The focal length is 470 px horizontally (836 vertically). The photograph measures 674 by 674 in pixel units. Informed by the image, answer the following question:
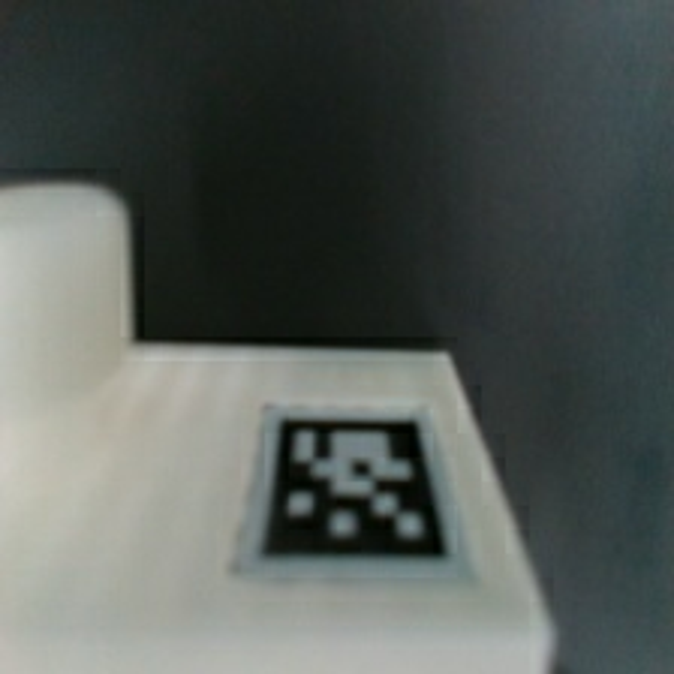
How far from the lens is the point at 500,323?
0.082m

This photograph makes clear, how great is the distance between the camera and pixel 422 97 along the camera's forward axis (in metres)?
0.076

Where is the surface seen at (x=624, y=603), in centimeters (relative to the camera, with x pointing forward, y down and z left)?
(9.3, 3.0, -5.5)

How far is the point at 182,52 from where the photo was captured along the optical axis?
0.074 metres

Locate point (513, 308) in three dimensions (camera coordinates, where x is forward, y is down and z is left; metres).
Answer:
(0.082, -0.002, -0.030)

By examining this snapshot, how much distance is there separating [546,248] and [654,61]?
0.075 feet

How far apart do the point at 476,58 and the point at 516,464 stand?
0.135 feet

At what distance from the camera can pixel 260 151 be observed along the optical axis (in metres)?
0.077

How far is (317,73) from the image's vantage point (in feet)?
0.246

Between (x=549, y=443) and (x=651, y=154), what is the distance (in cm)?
3.2

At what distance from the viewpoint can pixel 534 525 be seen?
89mm

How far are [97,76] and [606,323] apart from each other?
87mm

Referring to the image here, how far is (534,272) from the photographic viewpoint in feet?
0.266

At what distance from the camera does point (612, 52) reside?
0.247 ft
